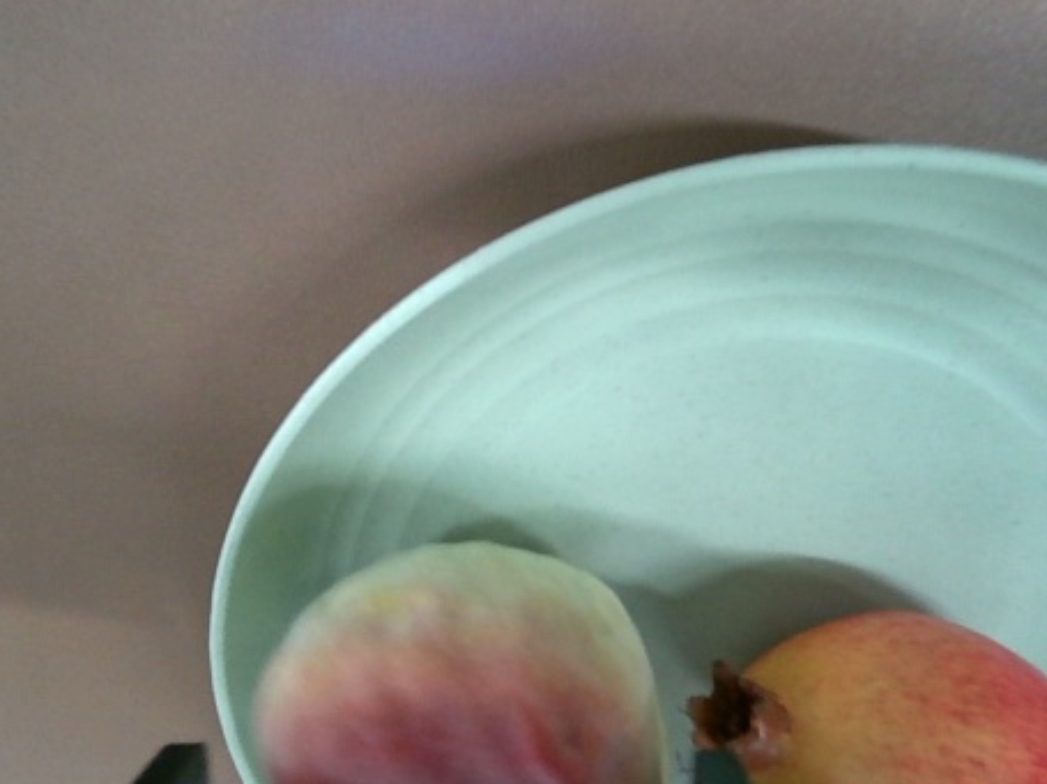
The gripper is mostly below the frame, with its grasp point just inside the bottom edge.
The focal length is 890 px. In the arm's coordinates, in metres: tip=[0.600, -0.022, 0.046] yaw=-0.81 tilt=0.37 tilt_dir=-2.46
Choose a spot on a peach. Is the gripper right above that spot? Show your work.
Peach: pixel (461, 759)
Where the gripper would land: (458, 775)
Gap right in the picture ≈ 0.003 m
Gap up in the picture ≈ 0.019 m
Picture right, in the arm's axes = (cos(yaw), sin(yaw)) = (cos(-0.81), sin(-0.81)) = (0.689, -0.724)
Picture up, in the arm's axes = (-sin(yaw), cos(yaw)) = (0.724, 0.689)
Move = gap right × picture right + gap up × picture up = 0.003 × (0.689, -0.724) + 0.019 × (0.724, 0.689) = (0.016, 0.011) m
New position = tip + move = (0.600, -0.022) + (0.016, 0.011) = (0.616, -0.011) m
Length of the move = √(0.016² + 0.011²) = 0.019 m
Lined up (within 0.02 m)? 0.019 < 0.02, so yes
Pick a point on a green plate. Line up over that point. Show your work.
Green plate: pixel (880, 357)
Where the gripper would land: (458, 775)
Gap right in the picture ≈ 0.080 m
Gap up in the picture ≈ 0.066 m
Picture right, in the arm's axes = (cos(yaw), sin(yaw)) = (cos(-0.81), sin(-0.81)) = (0.689, -0.724)
Picture up, in the arm's axes = (-sin(yaw), cos(yaw)) = (0.724, 0.689)
Move = gap right × picture right + gap up × picture up = 0.080 × (0.689, -0.724) + 0.066 × (0.724, 0.689) = (0.103, -0.012) m
New position = tip + move = (0.600, -0.022) + (0.103, -0.012) = (0.703, -0.034) m
Length of the move = √(0.103² + (-0.012)²) = 0.104 m
Already lined up (within 0.02 m)? 0.104 ≥ 0.02, so no
